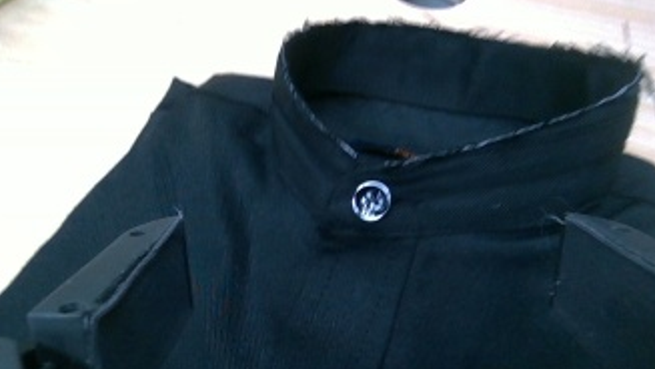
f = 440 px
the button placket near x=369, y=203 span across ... 0.4 in.
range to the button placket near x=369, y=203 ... 4.9 in.
